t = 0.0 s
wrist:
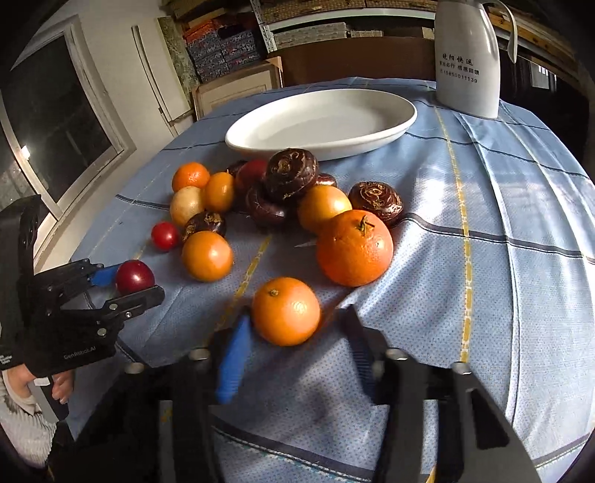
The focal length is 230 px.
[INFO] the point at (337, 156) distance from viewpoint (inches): 8.0
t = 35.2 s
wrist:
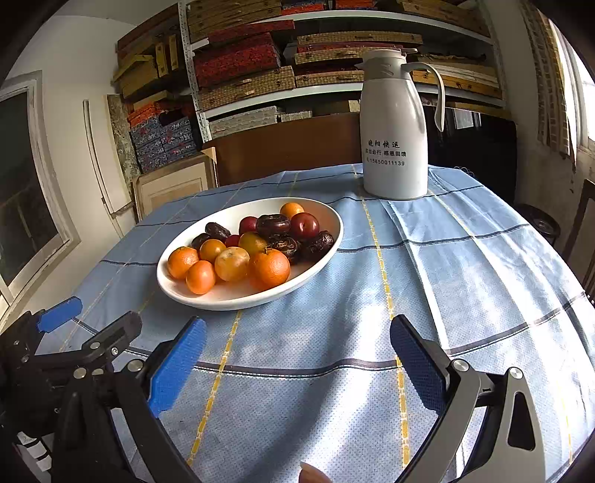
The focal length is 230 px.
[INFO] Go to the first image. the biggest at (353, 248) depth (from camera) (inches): 4.6
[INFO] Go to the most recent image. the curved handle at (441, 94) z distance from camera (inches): 10.6
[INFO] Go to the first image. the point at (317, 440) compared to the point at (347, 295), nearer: point at (317, 440)
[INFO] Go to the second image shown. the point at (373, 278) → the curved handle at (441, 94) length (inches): 13.7
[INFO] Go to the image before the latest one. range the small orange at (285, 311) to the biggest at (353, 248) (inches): 1.9
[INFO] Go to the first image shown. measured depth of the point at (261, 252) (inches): 6.9
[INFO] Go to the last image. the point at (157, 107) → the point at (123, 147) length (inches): 14.1
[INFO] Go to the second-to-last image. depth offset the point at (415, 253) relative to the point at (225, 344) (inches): 2.1
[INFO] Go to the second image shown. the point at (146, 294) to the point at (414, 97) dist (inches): 22.1
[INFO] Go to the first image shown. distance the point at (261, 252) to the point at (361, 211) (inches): 3.3
